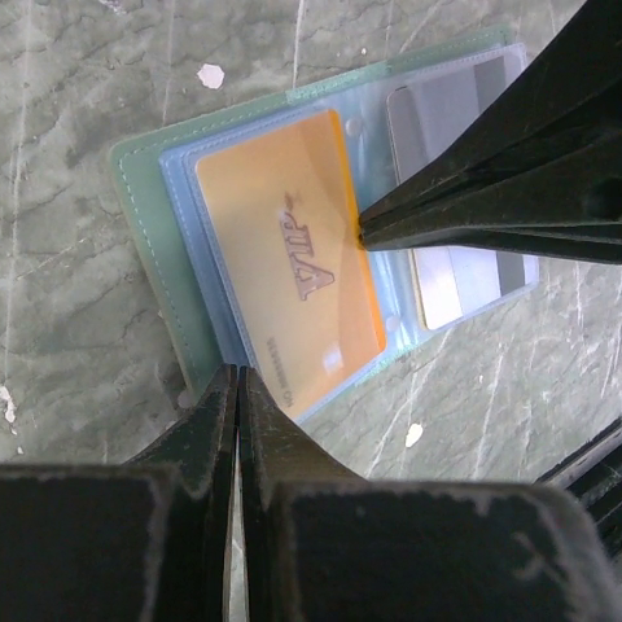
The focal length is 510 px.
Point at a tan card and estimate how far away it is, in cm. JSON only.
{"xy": [277, 191], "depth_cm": 14.9}
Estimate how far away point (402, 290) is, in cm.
18.7
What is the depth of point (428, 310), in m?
0.189
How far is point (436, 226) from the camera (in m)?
0.139
